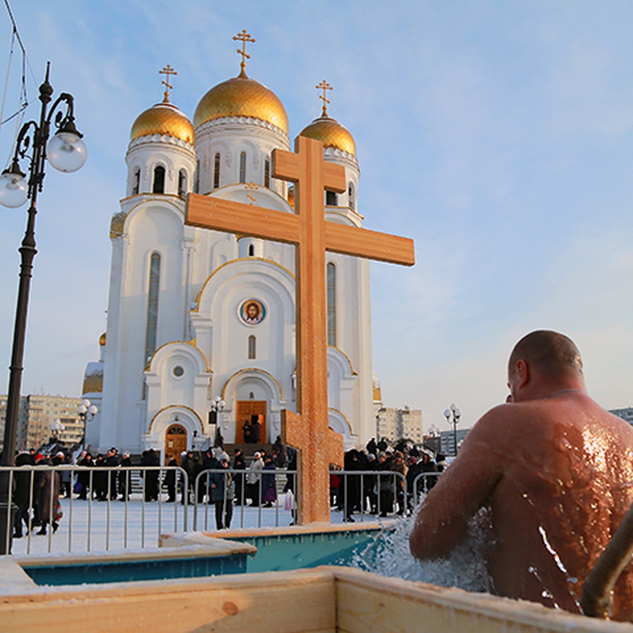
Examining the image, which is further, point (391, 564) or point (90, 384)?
point (90, 384)

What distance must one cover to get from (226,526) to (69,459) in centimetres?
944

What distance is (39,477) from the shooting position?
10859mm

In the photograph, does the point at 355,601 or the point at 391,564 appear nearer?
the point at 355,601

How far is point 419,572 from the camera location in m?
2.31

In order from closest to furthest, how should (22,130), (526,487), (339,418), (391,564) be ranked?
1. (526,487)
2. (391,564)
3. (22,130)
4. (339,418)

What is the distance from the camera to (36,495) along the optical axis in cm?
1130

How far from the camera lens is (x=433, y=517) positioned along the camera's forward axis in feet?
6.95

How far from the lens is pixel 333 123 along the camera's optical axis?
34.1 m

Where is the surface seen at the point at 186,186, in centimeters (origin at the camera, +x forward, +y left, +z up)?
(3145, 663, 660)

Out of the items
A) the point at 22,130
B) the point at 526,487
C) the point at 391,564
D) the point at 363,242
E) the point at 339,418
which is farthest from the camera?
the point at 339,418

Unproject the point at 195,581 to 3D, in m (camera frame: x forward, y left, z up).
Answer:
(1.58, 0.31, -0.68)

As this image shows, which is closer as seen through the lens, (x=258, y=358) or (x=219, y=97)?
(x=258, y=358)

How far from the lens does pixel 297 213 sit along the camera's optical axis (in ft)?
15.7

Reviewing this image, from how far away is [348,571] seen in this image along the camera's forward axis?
5.69 ft

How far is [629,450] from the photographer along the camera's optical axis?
2.08 m

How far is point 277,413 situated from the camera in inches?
1029

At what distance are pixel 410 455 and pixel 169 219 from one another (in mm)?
16987

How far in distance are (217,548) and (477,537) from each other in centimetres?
144

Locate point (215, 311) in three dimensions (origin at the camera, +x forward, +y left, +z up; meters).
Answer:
(27.69, 4.53, 0.22)

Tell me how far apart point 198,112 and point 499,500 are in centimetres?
3493

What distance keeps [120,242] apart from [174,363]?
7.84 m

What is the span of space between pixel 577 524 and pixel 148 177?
3097 centimetres
